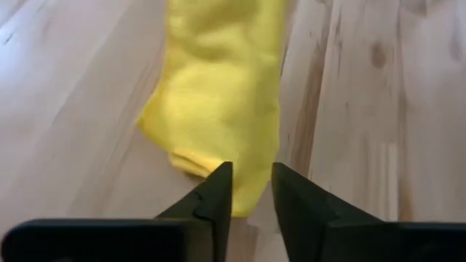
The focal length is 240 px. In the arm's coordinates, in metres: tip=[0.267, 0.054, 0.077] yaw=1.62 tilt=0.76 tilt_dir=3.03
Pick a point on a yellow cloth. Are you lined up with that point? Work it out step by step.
Yellow cloth: at (209, 117)
Where the gripper would land if it went straight down: (229, 201)
Offset right in the image: about -0.022 m
Offset up in the image: about 0.041 m
Image right, in the arm's axes = (cos(yaw), sin(yaw)) = (cos(1.62), sin(1.62)) = (-0.049, 0.999)
Image up, in the arm's axes = (-sin(yaw), cos(yaw)) = (-0.999, -0.049)
Move = offset right * image right + offset up * image up = -0.022 * (-0.049, 0.999) + 0.041 * (-0.999, -0.049) = (-0.040, -0.024) m
Target = tip + move = (0.267, 0.054) + (-0.040, -0.024) = (0.227, 0.030) m
Length of the move = sqrt((-0.040)^2 + (-0.024)^2) = 0.047 m
Lined up (within 0.02 m)? 0.047 >= 0.02, so no
